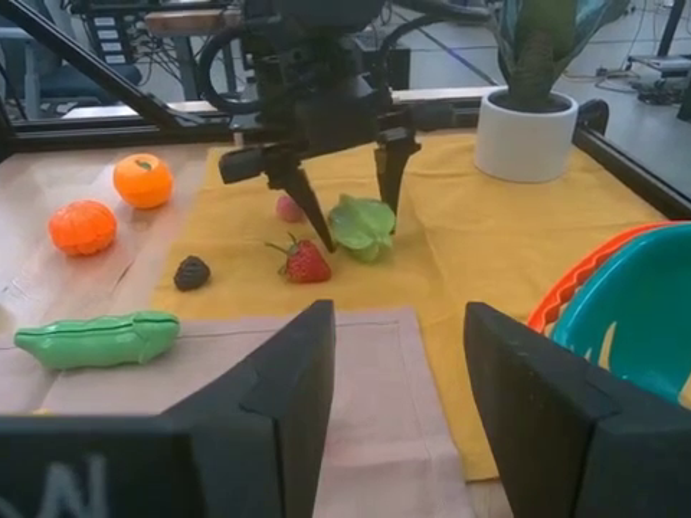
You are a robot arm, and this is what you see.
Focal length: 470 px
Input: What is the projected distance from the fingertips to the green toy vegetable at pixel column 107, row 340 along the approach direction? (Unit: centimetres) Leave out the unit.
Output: 15
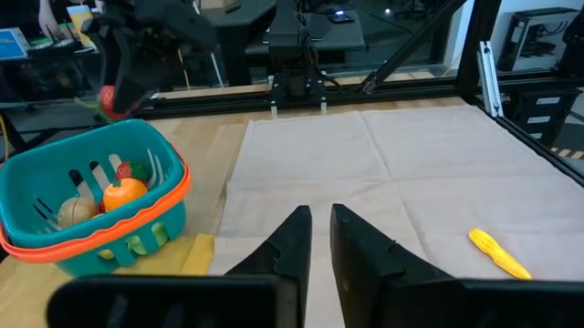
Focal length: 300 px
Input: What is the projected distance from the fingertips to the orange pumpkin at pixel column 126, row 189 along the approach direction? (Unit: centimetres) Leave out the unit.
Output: 24
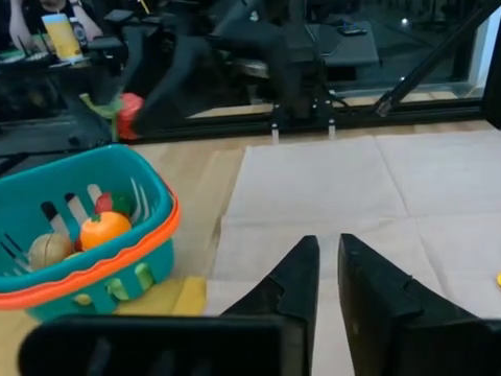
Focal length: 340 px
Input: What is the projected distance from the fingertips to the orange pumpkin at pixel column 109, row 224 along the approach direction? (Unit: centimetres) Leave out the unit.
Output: 24
